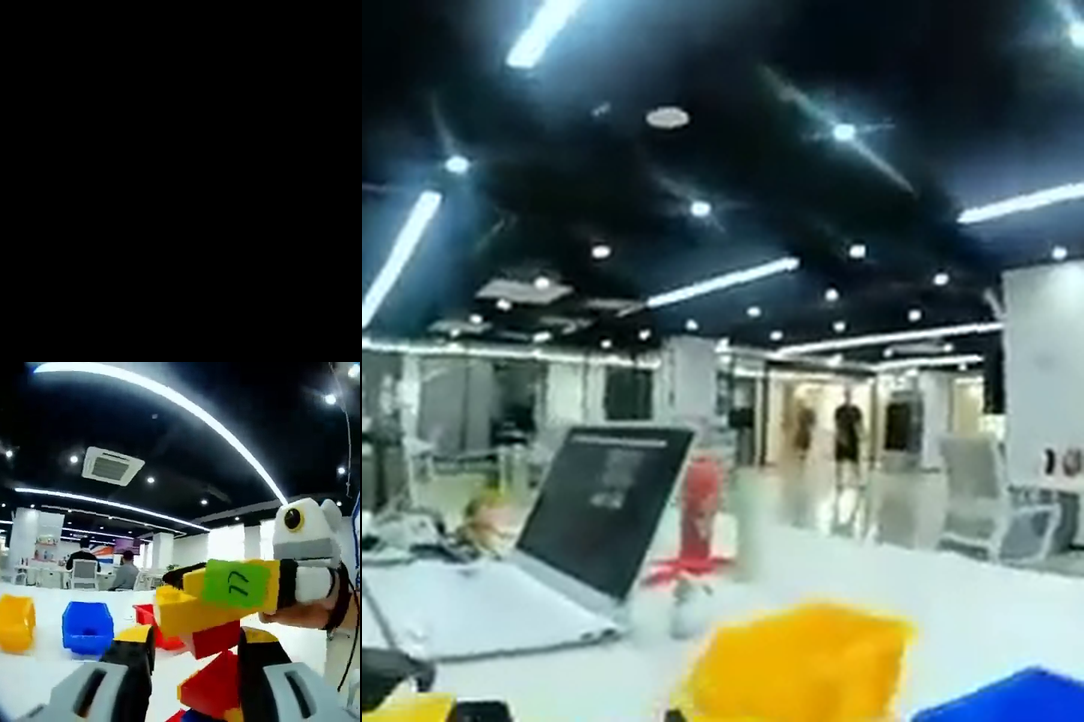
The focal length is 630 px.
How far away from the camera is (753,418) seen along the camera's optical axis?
512.0 centimetres

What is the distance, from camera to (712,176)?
3980 millimetres

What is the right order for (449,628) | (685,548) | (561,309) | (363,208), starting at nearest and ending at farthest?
(449,628), (685,548), (363,208), (561,309)

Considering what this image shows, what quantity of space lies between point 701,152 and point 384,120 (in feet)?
6.189

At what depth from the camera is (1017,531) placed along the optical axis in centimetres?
259.3

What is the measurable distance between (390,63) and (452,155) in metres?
1.016

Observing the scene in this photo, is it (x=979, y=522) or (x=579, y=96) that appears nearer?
(x=979, y=522)

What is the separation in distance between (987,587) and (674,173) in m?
3.506

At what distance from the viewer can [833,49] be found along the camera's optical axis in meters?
2.670

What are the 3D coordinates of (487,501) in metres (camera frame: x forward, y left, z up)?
(1.139, 0.456, -0.277)

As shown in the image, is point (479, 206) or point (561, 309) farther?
point (561, 309)

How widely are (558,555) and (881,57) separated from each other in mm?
2773

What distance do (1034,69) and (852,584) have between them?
9.207 ft

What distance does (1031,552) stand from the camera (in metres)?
2.608

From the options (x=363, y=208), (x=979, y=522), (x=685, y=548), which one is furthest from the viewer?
(x=363, y=208)

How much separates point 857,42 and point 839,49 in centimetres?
9.7

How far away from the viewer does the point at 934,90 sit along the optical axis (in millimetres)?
2913

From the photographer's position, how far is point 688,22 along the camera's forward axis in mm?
2510

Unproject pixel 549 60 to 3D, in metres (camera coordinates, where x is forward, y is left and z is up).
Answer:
(2.711, 0.757, 1.482)

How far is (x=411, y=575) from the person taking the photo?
765 mm

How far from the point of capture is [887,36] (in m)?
2.542

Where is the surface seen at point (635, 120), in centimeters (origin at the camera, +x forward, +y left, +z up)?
(331.4, 43.2, 136.1)

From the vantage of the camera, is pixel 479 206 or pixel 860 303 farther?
pixel 860 303
